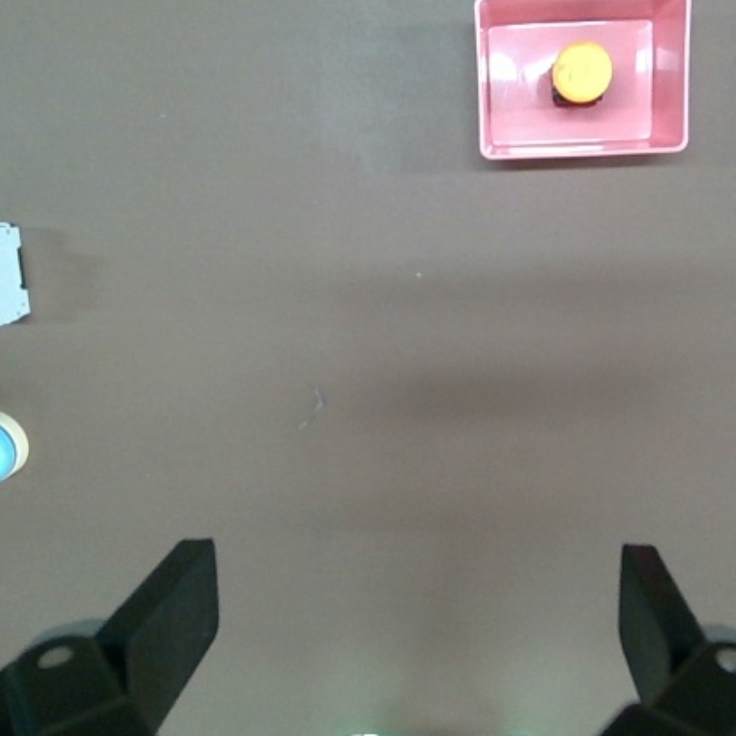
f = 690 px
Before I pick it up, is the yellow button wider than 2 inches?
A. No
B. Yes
A
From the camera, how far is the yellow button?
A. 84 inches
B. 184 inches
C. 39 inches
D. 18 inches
D
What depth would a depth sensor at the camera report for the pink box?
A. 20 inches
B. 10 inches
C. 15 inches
A
